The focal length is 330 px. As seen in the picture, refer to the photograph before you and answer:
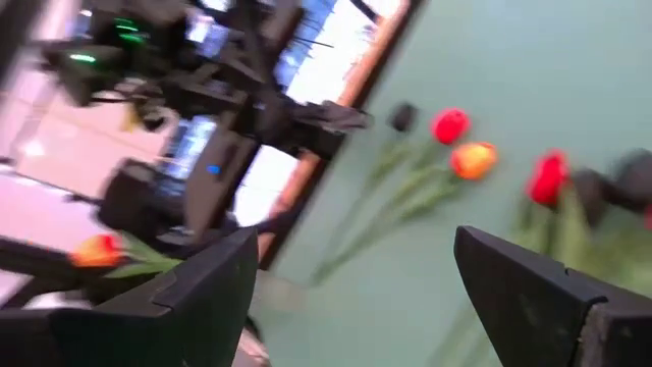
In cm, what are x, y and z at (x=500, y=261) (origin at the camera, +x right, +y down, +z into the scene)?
(4.2, 2.0, 8.2)

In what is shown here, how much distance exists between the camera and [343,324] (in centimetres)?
45.0

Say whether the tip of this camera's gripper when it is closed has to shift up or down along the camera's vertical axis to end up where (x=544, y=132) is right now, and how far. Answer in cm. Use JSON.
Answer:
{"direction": "up", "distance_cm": 7.2}

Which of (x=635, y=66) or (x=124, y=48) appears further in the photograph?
(x=124, y=48)

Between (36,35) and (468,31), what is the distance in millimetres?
3354

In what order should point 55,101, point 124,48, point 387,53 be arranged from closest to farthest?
point 124,48 → point 387,53 → point 55,101

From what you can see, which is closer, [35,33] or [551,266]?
[551,266]

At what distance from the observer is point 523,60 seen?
1.300 ft

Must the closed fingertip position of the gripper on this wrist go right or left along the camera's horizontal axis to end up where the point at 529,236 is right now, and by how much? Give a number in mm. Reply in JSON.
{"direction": "right", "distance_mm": 165}

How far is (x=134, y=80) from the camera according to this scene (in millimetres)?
408

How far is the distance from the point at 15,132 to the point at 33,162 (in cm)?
24.3

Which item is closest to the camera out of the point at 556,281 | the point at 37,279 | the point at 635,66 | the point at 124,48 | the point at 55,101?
the point at 556,281

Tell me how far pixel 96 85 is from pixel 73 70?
2.3 cm

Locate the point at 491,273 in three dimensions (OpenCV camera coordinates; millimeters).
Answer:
(42, 24, 86)

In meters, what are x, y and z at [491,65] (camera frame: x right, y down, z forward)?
(0.209, -0.154, 0.431)

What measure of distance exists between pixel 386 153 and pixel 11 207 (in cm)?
326.6

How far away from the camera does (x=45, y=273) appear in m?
0.472

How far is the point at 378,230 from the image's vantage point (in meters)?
0.469

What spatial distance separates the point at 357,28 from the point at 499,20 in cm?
283.5

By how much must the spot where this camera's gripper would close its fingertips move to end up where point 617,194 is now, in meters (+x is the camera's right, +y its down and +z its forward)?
(0.206, -0.010, 0.139)

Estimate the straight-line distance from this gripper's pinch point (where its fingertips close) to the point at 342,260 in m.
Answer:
0.407

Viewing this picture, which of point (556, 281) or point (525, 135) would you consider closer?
point (556, 281)

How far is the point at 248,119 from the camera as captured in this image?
0.933 m

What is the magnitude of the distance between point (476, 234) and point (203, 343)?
77 mm

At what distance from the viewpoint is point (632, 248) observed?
0.803 feet

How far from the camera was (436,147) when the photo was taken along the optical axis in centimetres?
44.6

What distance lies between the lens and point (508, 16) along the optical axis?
17.44 inches
